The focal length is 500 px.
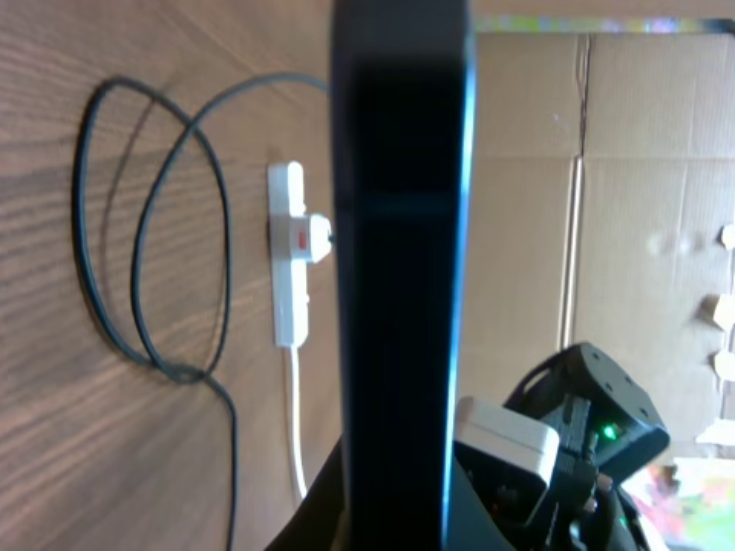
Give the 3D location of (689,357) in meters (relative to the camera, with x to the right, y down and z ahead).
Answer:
(0.643, 0.164, 0.945)

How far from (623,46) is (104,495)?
991mm

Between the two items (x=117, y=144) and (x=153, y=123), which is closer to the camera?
(x=117, y=144)

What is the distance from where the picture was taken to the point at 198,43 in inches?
14.93

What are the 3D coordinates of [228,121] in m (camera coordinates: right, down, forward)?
(-0.119, -0.133, 0.438)

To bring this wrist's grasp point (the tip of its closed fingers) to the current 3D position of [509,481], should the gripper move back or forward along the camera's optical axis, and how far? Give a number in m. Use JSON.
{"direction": "forward", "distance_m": 0.087}

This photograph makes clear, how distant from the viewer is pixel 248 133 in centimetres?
48.8

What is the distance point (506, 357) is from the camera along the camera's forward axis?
991 mm

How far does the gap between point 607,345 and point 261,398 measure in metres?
0.73

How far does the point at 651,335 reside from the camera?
94.8cm

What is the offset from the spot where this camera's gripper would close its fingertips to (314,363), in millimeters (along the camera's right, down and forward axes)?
(-84, 100, 668)

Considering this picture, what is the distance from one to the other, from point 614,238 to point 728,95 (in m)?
0.32

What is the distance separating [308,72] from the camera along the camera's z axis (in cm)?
70.3

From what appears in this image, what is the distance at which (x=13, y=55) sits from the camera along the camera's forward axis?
0.717ft

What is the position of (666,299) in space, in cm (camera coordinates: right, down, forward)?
(58.6, 4.7, 93.1)

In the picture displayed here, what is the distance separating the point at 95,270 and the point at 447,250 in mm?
269

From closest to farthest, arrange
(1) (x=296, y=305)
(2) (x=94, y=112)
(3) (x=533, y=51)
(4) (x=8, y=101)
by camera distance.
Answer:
(4) (x=8, y=101), (2) (x=94, y=112), (1) (x=296, y=305), (3) (x=533, y=51)

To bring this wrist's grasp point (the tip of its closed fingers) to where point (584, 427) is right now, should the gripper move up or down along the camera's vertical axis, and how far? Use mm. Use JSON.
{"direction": "down", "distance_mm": 31}

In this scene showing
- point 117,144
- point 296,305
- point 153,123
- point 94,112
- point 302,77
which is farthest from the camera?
point 302,77

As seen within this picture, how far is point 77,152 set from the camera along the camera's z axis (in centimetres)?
25.5

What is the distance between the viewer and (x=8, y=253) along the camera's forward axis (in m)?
0.22

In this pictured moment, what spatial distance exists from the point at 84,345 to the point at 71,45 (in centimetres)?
14.9

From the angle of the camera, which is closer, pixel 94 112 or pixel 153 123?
pixel 94 112

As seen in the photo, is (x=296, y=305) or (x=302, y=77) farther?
(x=302, y=77)

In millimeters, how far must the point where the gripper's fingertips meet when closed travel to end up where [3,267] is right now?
200

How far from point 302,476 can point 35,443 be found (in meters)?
0.50

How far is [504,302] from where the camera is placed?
97.2cm
